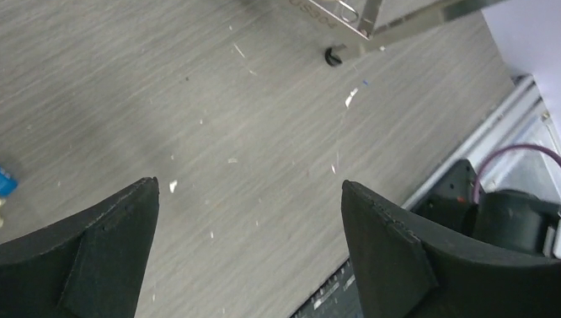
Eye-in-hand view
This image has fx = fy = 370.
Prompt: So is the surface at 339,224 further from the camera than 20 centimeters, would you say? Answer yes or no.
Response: yes

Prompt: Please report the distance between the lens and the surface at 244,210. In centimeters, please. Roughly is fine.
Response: approx. 38 centimeters

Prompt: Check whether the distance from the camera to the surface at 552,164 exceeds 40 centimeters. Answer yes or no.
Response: yes

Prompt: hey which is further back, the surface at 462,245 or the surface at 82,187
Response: the surface at 82,187

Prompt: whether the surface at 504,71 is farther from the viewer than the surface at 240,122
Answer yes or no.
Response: yes

